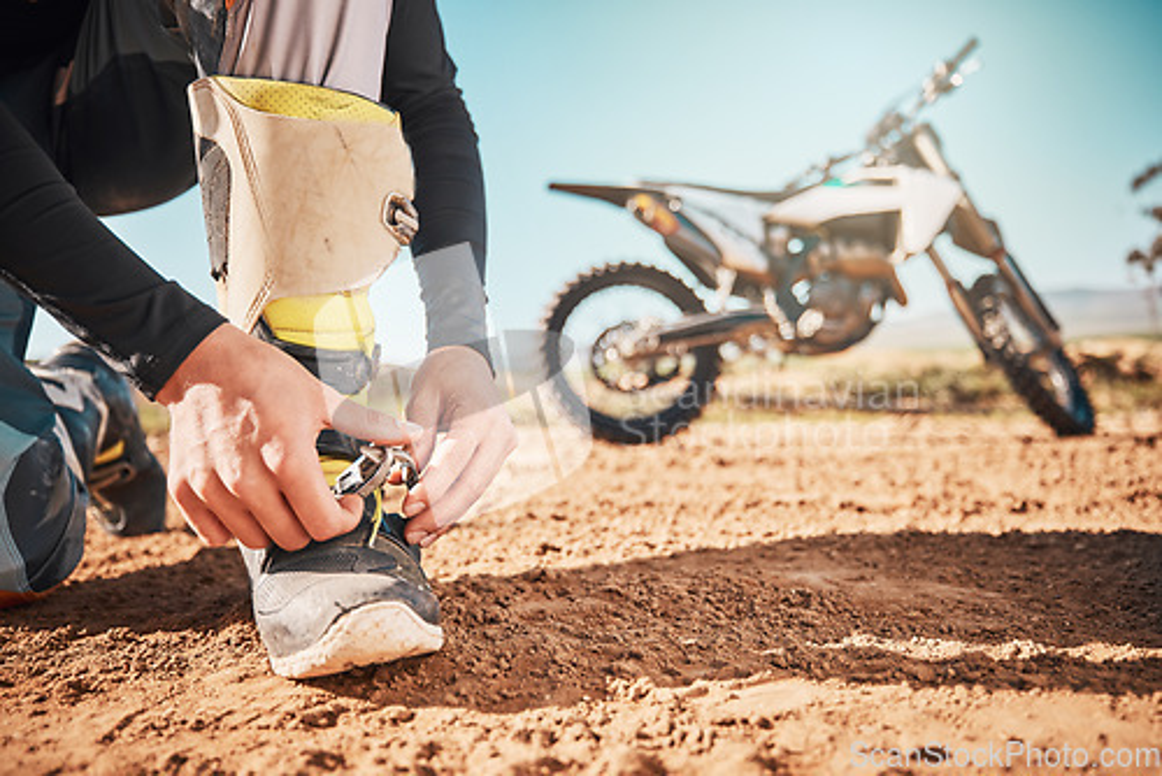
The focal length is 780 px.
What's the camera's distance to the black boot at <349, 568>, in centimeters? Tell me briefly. In camera coordinates, the black boot at <349, 568> has a depth of 50.0 cm.
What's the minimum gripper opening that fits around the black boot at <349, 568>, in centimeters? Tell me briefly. The real width of the black boot at <349, 568> is roughly 10.7 cm.
